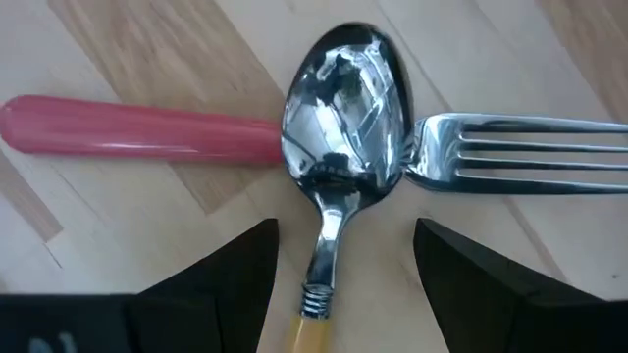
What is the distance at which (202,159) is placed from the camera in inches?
3.96

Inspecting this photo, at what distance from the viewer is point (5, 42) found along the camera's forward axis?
0.101m

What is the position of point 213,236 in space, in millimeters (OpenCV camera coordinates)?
(-35, 20, 106)

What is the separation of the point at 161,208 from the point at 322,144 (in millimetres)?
59

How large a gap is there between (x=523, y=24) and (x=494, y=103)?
0.027 metres

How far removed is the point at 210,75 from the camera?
0.103 meters

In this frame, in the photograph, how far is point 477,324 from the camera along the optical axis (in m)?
0.071

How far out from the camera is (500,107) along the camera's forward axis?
105mm

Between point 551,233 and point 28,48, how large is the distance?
7.23 inches

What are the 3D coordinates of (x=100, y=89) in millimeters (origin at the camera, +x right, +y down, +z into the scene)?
(-70, -29, 102)

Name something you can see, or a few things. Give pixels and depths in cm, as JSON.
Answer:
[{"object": "fork", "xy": [147, 127], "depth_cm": 9.6}, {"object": "spoon", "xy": [342, 127], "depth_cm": 8.6}]

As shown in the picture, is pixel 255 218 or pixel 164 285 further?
pixel 255 218

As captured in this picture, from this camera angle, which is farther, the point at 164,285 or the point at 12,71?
the point at 12,71

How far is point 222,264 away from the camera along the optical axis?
0.070 m

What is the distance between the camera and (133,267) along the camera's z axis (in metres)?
0.106

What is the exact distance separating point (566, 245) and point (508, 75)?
6.2 cm

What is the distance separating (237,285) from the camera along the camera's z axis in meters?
0.066

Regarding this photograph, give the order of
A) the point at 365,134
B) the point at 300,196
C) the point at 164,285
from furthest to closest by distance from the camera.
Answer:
the point at 300,196 > the point at 365,134 > the point at 164,285
